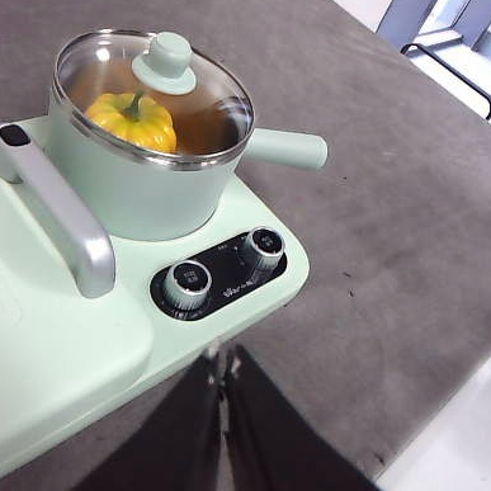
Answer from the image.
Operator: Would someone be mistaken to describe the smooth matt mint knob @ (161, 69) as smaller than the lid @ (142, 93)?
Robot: No.
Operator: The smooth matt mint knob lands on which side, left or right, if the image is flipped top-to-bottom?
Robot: Left.
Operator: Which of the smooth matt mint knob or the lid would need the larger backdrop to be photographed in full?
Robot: The lid.
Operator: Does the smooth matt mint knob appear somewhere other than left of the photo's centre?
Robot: No.
